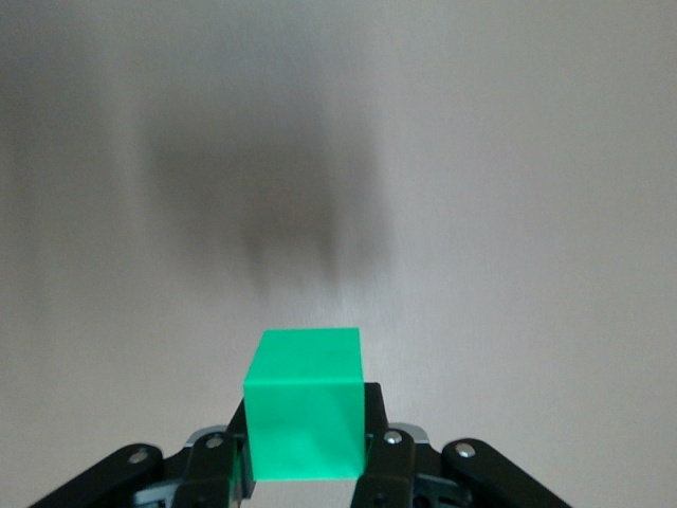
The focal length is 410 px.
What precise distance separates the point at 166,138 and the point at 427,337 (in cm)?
19.7

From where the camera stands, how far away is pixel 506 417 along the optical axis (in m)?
0.27

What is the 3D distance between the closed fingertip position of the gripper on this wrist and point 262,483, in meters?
0.14

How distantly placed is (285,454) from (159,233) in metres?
0.17

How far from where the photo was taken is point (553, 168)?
248mm

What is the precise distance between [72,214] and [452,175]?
0.23 m

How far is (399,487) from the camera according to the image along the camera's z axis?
8.9 cm

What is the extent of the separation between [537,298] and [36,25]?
0.33m

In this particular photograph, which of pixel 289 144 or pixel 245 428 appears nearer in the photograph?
pixel 245 428

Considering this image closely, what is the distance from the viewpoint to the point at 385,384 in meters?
0.26

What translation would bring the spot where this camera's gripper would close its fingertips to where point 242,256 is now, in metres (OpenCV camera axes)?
(-0.048, -0.059, 0.082)

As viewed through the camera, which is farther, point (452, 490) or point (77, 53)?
point (77, 53)

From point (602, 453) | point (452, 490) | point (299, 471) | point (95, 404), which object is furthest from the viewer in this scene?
point (602, 453)

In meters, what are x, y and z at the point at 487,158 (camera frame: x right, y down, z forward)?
(0.088, -0.059, 0.246)

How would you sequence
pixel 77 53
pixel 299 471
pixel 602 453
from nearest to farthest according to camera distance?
pixel 299 471 < pixel 77 53 < pixel 602 453

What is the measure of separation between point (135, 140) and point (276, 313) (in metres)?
0.13

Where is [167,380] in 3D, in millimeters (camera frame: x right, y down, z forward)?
(-108, 78, 253)

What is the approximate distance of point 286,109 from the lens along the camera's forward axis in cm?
23.7

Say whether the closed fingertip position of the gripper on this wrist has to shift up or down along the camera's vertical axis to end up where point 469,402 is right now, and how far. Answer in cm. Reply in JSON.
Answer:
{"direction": "down", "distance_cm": 3.6}

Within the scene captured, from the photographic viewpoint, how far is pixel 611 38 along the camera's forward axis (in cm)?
24.0

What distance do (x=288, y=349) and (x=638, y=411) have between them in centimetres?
26.3

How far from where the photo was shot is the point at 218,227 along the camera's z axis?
0.24m

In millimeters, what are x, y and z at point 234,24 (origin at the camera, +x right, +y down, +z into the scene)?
(-61, -131, 230)

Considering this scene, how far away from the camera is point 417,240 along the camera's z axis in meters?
0.25

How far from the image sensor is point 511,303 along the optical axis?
0.26 metres

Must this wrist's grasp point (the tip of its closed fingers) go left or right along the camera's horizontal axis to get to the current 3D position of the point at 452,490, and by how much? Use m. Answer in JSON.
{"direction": "right", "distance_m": 0.039}

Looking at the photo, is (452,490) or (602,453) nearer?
(452,490)
